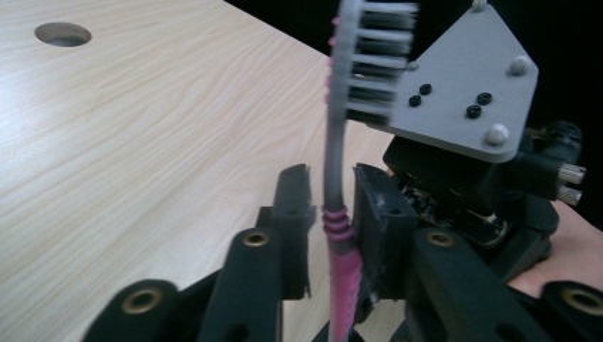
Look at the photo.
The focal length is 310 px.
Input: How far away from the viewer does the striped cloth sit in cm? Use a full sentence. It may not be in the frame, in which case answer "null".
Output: null
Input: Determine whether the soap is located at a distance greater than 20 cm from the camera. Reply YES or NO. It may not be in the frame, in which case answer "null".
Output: null
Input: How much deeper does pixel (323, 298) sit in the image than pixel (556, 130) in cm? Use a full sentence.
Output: From the camera, pixel (323, 298) is more distant than pixel (556, 130) by 13.2 cm.
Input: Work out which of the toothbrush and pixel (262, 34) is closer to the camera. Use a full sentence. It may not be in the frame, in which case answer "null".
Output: Of the toothbrush and pixel (262, 34), the lower depth value goes to the toothbrush.
